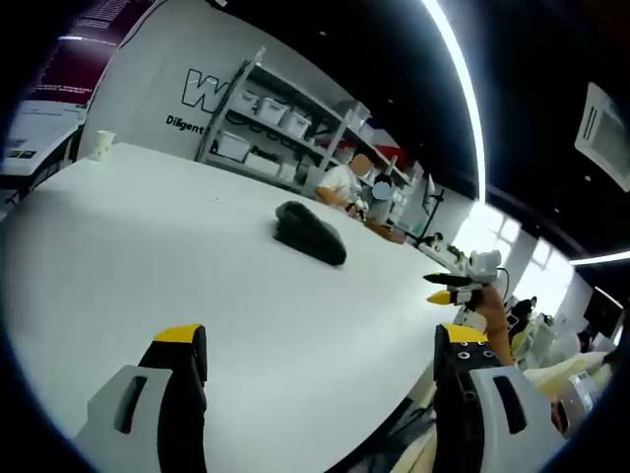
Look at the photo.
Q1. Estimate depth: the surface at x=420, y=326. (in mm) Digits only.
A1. 376

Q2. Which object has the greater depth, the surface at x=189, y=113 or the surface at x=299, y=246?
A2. surface at x=189, y=113

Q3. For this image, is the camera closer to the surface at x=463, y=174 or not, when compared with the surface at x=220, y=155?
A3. no

